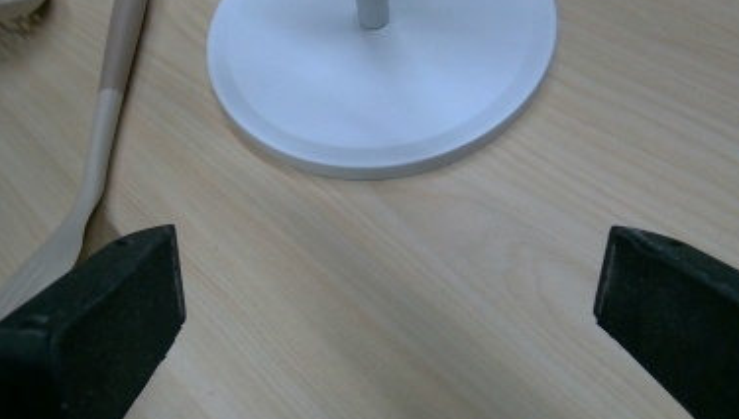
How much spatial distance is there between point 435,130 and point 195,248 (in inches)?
5.45

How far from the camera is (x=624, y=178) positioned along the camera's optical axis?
0.215m

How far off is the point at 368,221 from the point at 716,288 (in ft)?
0.519

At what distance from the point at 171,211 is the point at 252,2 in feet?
0.480

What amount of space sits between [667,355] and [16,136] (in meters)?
0.340

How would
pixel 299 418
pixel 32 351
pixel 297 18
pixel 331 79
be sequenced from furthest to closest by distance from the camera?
pixel 297 18 → pixel 331 79 → pixel 299 418 → pixel 32 351

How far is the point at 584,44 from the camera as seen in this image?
25.0 centimetres

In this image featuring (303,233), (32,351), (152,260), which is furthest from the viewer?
(303,233)

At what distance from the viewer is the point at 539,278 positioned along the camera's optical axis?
0.198 meters

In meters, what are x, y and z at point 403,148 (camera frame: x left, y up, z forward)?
(-0.017, 0.031, 0.219)

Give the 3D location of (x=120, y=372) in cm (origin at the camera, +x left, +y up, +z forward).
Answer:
(4.0, -2.6, 6.6)

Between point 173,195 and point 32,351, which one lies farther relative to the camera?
point 173,195

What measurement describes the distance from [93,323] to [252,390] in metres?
0.144

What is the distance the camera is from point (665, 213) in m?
0.206

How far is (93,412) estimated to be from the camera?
60 millimetres

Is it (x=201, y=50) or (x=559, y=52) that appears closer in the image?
(x=559, y=52)

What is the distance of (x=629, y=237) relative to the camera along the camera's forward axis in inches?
3.35

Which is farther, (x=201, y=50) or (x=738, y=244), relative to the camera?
(x=201, y=50)

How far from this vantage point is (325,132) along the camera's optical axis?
0.228 m

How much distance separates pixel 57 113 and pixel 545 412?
1.053ft

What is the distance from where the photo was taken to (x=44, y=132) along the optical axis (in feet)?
0.851

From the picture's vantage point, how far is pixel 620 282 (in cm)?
8.7

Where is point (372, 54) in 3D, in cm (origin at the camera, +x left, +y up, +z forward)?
(-0.1, 9.0, 24.7)
